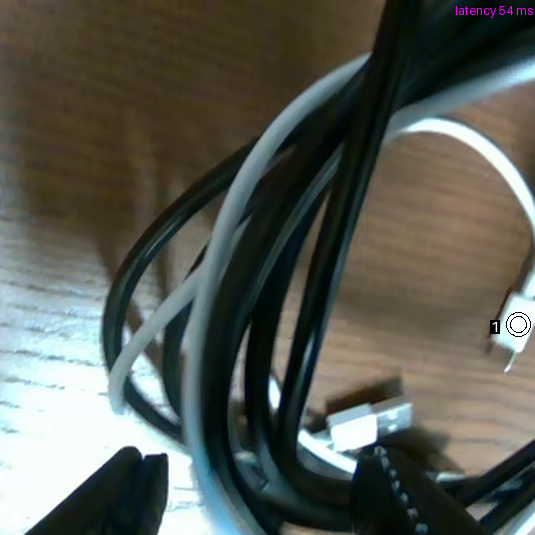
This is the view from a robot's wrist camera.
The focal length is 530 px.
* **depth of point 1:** 17.6 cm
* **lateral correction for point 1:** right
